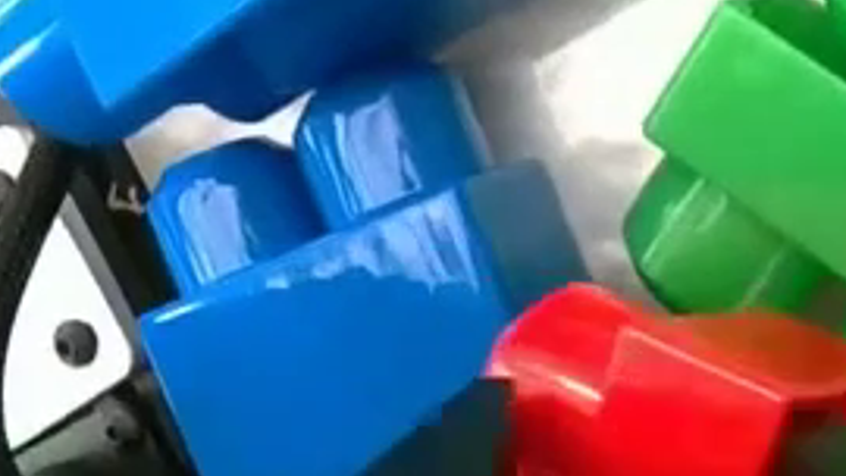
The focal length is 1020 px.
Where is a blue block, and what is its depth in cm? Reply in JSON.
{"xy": [361, 252], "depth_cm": 13.3}
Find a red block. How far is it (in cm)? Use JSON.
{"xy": [662, 399], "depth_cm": 8.8}
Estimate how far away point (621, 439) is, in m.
0.090
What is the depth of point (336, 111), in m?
0.137
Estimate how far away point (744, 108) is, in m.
0.114
